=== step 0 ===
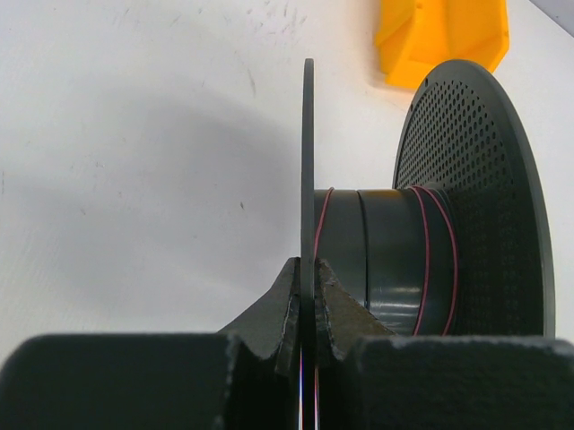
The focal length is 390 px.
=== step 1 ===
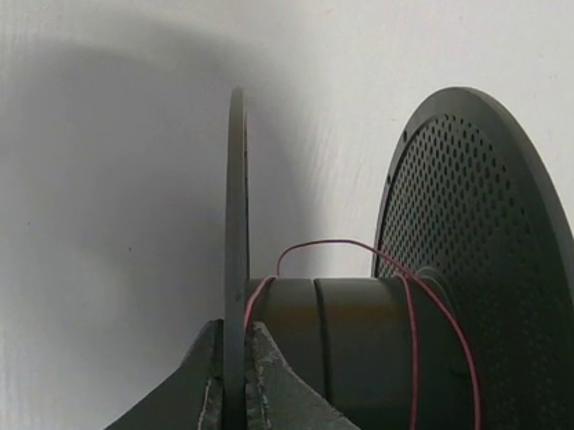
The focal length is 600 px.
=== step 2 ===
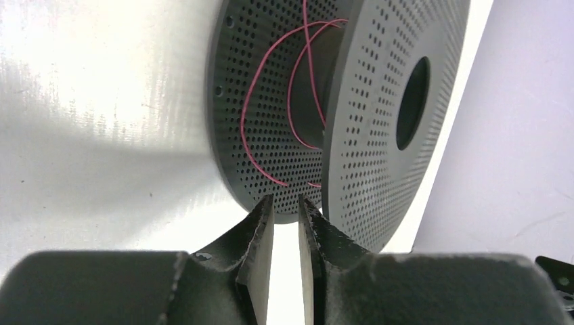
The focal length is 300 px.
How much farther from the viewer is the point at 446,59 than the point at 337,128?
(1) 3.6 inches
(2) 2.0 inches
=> 1
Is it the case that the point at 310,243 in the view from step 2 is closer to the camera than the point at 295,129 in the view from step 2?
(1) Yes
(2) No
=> 1
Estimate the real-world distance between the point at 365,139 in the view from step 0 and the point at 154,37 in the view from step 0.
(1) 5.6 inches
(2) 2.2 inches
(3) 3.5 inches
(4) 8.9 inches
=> 4
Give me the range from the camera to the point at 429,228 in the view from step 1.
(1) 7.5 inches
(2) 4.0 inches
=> 1
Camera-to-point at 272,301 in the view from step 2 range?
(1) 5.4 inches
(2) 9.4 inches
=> 2
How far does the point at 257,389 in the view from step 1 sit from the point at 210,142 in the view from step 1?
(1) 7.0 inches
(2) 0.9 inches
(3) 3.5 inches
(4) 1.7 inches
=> 1
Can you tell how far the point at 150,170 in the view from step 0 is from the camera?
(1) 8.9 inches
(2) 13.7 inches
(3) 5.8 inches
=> 2
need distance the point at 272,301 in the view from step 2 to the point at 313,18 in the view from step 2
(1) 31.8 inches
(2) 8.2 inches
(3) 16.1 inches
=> 2
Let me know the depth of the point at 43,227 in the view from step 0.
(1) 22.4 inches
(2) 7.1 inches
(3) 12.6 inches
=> 3
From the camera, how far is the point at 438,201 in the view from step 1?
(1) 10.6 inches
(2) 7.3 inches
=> 2
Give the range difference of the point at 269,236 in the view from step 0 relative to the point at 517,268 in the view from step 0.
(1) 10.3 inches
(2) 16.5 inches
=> 1
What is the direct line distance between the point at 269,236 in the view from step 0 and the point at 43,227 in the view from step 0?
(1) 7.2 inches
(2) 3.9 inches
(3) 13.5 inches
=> 1
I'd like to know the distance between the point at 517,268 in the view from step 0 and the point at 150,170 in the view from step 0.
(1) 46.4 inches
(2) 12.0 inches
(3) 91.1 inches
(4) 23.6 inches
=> 2
